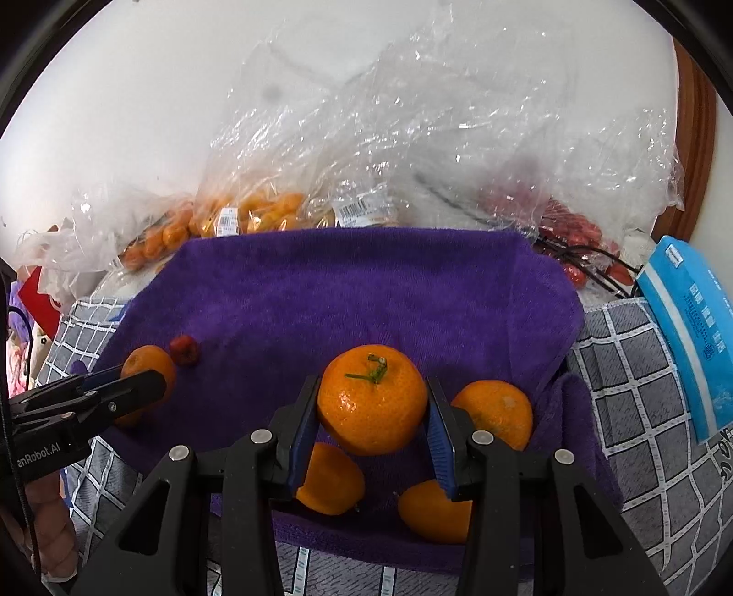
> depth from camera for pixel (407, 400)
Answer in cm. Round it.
In this image, the depth of pixel (407, 400) is roughly 9 cm.
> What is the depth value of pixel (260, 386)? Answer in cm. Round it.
The picture puts pixel (260, 386) at a depth of 17 cm.
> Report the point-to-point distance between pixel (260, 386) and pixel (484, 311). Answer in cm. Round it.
distance from pixel (260, 386) to pixel (484, 311) is roughly 16 cm
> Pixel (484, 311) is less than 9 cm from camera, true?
No
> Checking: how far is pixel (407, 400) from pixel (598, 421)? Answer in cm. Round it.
Going straight from pixel (407, 400) to pixel (598, 421) covers 13 cm.
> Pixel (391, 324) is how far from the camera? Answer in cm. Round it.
Pixel (391, 324) is at a depth of 19 cm.
